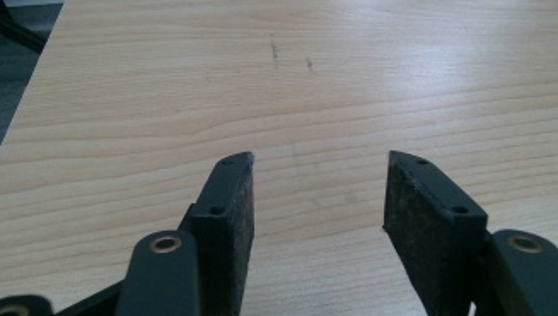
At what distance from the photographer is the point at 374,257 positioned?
0.499 ft

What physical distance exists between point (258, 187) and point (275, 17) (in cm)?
15.1

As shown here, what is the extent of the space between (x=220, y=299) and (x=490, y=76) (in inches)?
8.87

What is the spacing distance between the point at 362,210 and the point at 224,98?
0.103m

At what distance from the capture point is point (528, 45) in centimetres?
25.3

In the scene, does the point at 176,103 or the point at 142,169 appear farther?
the point at 176,103

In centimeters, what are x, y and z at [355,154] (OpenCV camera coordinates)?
(3.9, -0.2, 18.8)

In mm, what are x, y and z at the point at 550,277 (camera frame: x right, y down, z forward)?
(43, 19, 58)

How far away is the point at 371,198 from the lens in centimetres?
17.1

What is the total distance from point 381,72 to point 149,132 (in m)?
0.143

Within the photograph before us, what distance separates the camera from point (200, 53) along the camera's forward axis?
24.3cm

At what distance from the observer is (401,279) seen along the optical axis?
14.5cm

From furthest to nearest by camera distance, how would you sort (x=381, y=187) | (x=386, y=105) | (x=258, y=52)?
(x=258, y=52) → (x=386, y=105) → (x=381, y=187)

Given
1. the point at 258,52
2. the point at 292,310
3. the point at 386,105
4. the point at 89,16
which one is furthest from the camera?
the point at 89,16

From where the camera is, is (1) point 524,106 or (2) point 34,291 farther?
(1) point 524,106

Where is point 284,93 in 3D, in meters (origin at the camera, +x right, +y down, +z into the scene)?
(0.003, -0.038, 0.218)

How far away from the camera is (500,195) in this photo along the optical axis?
0.172m

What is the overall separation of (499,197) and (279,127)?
0.369 ft

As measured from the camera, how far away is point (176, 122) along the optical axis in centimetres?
20.3

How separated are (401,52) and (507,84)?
0.067m

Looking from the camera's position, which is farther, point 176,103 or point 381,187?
point 176,103

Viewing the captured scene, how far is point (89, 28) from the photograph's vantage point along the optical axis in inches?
10.38

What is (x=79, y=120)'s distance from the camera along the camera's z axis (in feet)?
0.668
